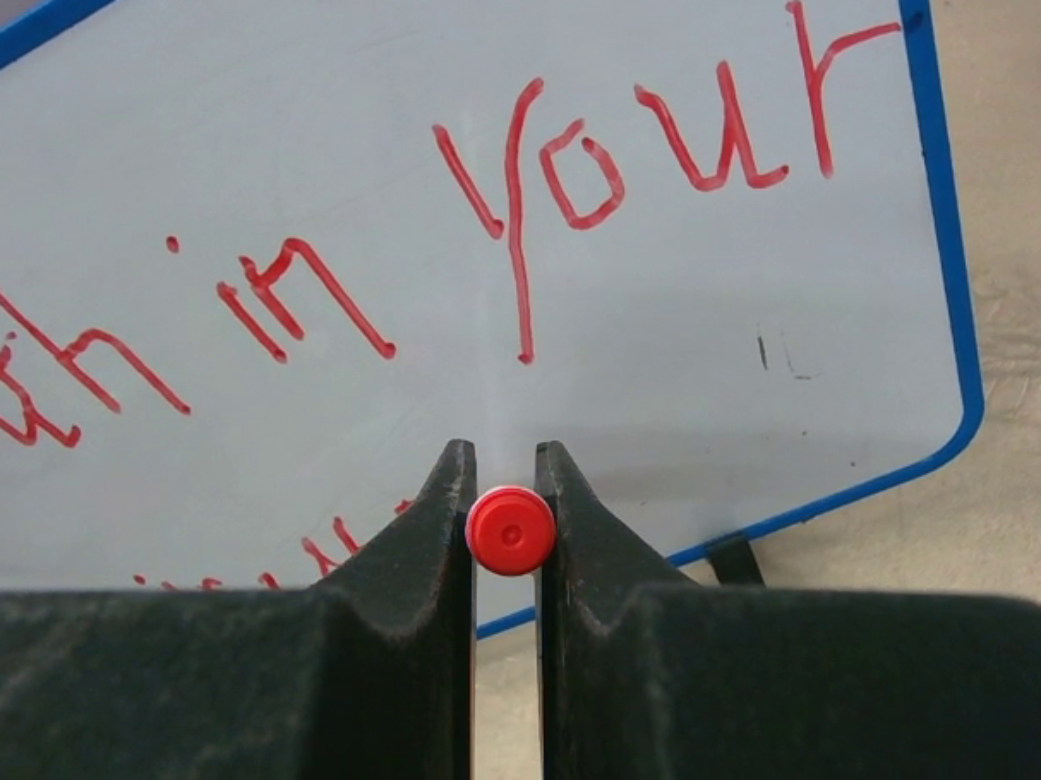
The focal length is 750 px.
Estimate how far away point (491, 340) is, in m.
0.19
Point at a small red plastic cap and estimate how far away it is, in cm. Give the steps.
Position in the image: (510, 518)
Edge pixels: (465, 530), (554, 530)
Size in the image = 554 - 465 = 89 px
Actual size: about 1.1 cm
Depth = focal length * actual size / size in the image = 750 * 1.1 / 89 = 9.3 cm
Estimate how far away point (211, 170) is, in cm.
16.3
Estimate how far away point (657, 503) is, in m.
0.23
